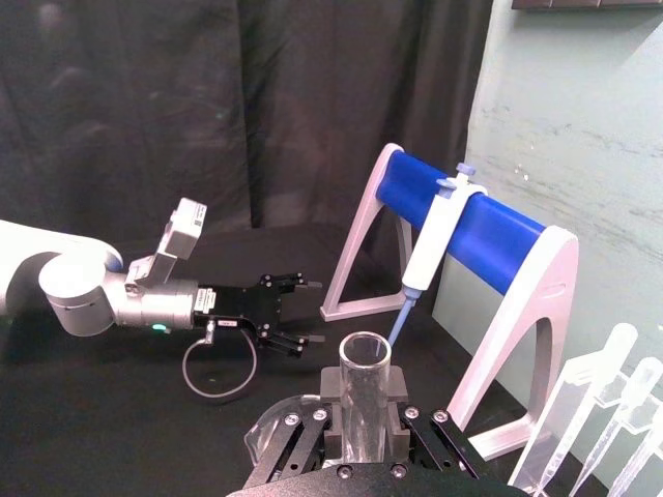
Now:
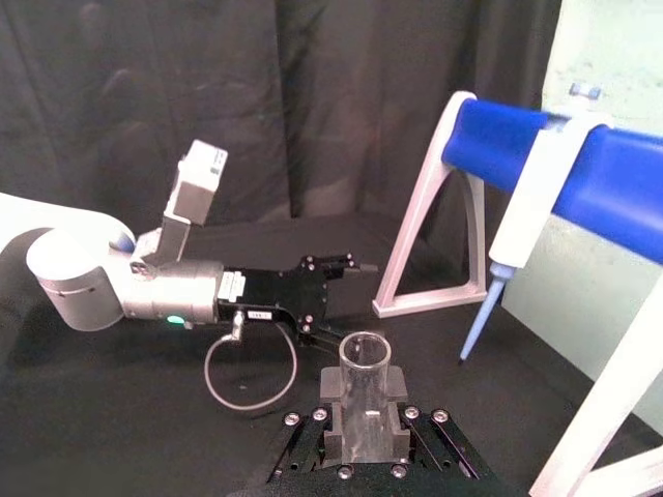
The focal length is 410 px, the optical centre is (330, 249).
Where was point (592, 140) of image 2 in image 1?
[471, 203]
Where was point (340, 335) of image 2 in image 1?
[292, 339]
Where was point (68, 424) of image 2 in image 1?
[67, 412]
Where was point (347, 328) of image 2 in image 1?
[299, 331]
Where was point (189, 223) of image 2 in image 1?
[176, 257]
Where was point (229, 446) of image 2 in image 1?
[202, 426]
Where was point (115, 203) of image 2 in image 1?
[89, 212]
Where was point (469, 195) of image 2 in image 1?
[399, 223]
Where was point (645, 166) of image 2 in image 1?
[499, 227]
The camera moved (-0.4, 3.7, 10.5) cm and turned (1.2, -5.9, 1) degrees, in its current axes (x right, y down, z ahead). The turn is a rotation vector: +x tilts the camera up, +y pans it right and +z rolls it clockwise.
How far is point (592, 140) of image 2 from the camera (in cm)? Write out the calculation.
Match in image 1: (471, 203)
Lens distortion: small
With the camera's turn undone = (471, 203) rotated by (-1.2, 5.9, -1) degrees = (519, 207)
Shift in x = 519 - 592 = -73 px
Pixels from centre = 519 - 330 = 189 px
Depth = (focal length * move right - pixels from centre * move ahead) / shift = (410 * (-0.4) - 189 * 10.5) / (-73) = (-164 - 1984.5) / (-73) = -2148.5 / (-73) = 29.4 cm
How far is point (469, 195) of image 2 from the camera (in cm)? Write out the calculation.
Match in image 1: (399, 223)
Lens distortion: small
With the camera's turn undone = (399, 223) rotated by (-1.2, 5.9, -1) degrees = (443, 230)
Shift in y = 230 - 195 = 35 px
Pixels from centre = 230 - 249 = -19 px
Depth = (focal length * move down - pixels from centre * move ahead) / shift = (410 * 3.7 - (-19) * 10.5) / 35 = (1517 - (-199.5)) / 35 = 1716.5 / 35 = 49.0 cm
